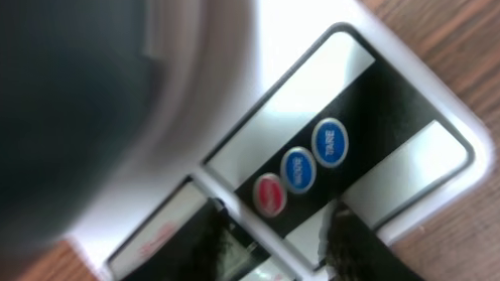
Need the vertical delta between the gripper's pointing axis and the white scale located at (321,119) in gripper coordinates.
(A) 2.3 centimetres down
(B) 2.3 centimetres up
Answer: B
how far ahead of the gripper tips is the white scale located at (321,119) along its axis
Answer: 1.7 centimetres
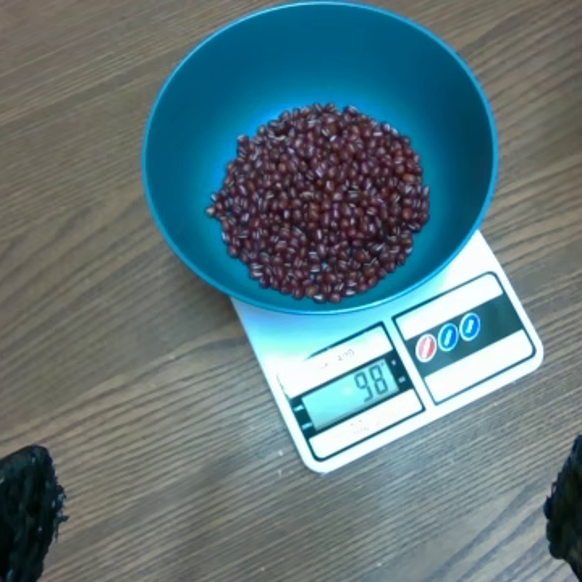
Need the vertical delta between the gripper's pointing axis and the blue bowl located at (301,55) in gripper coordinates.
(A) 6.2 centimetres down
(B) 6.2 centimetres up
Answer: B
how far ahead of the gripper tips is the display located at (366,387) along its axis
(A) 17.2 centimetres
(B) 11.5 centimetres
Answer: A
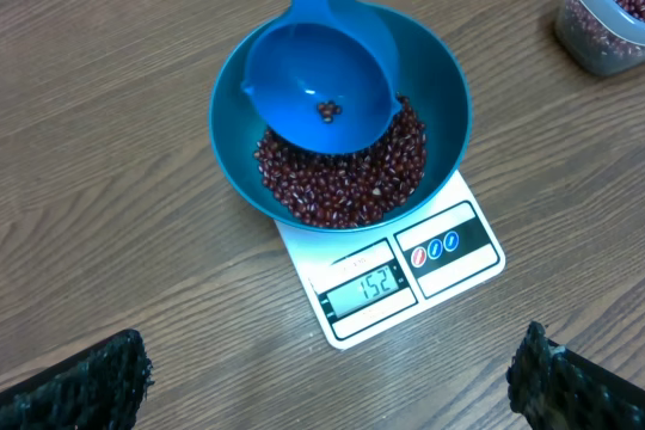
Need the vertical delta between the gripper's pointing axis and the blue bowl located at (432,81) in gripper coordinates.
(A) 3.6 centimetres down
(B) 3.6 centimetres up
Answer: B
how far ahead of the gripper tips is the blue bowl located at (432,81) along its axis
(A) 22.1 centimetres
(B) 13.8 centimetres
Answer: A
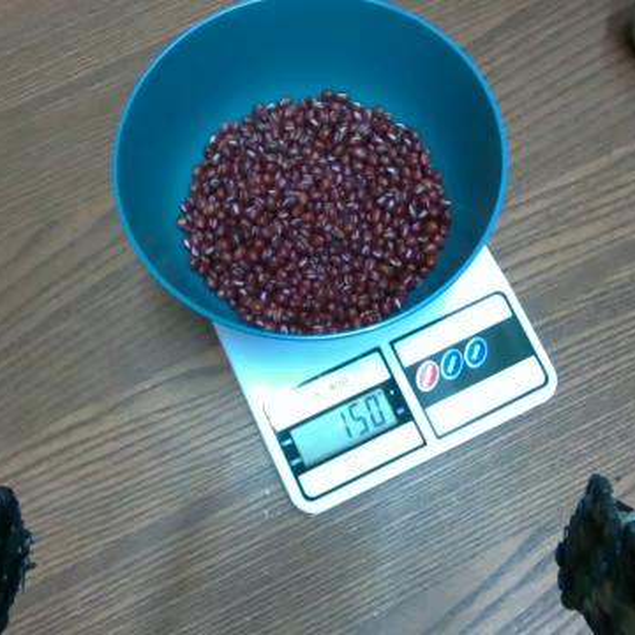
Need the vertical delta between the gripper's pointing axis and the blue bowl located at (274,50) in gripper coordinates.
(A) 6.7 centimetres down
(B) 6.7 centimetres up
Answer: B
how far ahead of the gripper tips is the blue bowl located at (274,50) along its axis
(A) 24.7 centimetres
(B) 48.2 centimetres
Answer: A
